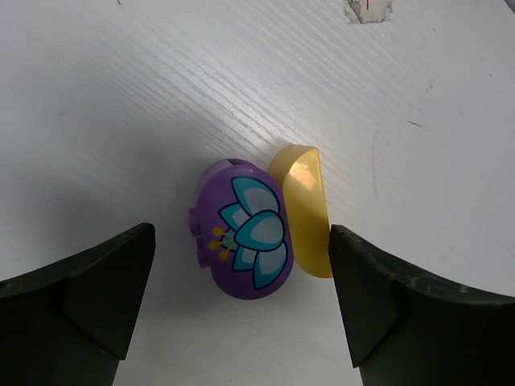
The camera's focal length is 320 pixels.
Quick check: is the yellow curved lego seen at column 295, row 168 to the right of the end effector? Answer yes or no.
Yes
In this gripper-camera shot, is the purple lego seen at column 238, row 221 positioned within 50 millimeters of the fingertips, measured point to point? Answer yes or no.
Yes
